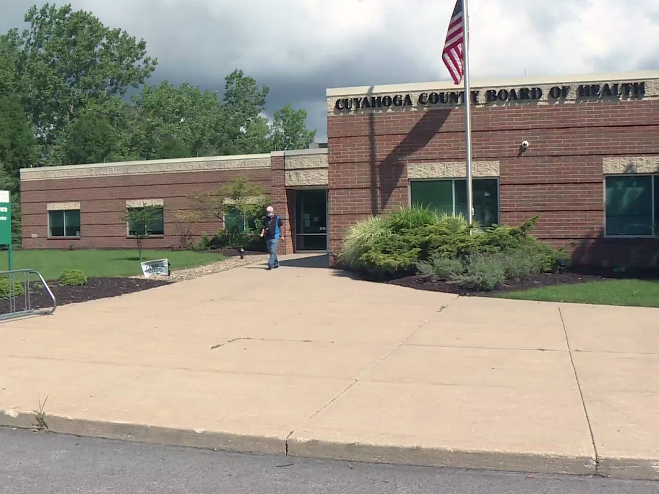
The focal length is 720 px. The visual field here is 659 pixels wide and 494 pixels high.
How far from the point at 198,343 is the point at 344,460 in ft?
14.6

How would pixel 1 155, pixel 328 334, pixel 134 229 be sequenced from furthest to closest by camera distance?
pixel 1 155 → pixel 134 229 → pixel 328 334

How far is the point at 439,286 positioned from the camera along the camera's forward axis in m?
14.6

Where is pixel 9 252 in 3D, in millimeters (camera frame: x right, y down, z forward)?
(-6381, 118, 14249)

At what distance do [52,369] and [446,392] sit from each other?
435 centimetres

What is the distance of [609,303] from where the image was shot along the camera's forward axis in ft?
40.8

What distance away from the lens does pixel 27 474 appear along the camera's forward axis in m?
5.14

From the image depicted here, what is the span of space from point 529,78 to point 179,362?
41.2ft

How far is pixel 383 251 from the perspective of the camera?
1601cm

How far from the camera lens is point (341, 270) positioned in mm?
18258

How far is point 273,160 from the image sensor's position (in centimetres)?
2700

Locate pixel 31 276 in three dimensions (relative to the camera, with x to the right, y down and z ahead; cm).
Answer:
(-756, 76, 1814)

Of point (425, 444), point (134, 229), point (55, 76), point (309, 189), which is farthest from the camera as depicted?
point (55, 76)

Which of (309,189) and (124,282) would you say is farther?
(309,189)

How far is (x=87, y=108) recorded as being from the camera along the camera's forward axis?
202 feet

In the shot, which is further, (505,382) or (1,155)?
(1,155)

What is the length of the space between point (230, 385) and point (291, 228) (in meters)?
20.4

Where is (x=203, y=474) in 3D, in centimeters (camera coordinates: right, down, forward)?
(-90, 163, 513)

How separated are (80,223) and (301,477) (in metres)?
31.9

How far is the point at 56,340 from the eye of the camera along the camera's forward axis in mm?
9745

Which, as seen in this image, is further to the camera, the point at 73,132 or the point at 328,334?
the point at 73,132

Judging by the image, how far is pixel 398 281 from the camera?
51.1 ft

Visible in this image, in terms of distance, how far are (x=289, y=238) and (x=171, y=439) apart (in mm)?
21707
